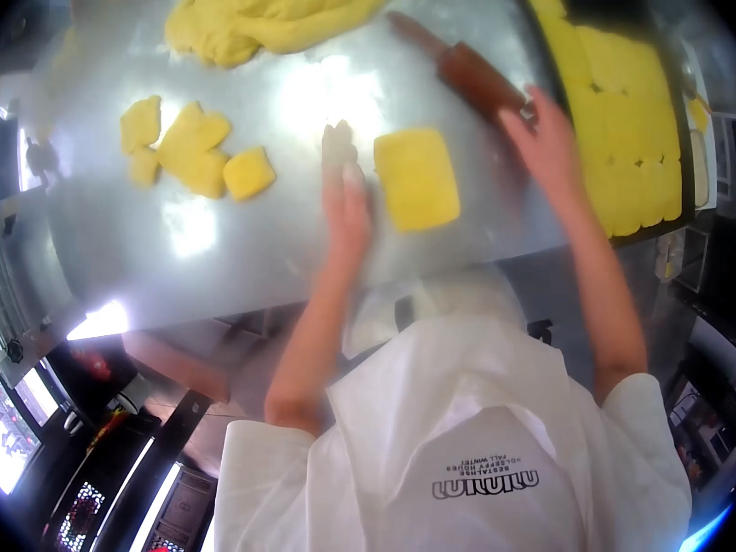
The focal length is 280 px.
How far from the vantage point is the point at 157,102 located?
1.073ft

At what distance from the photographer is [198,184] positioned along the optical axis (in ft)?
1.261

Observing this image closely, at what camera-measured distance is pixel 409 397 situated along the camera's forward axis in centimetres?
21.7

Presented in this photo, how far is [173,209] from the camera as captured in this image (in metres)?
0.402

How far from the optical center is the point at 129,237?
17.22 inches

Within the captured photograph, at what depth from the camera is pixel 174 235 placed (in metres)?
0.431

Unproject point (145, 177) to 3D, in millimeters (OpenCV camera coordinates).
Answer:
(-404, -176, 372)

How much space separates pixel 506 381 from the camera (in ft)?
0.703

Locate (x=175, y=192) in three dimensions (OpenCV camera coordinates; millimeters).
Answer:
(-330, -141, 388)

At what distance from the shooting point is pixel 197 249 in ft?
1.478

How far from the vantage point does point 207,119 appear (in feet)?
1.137
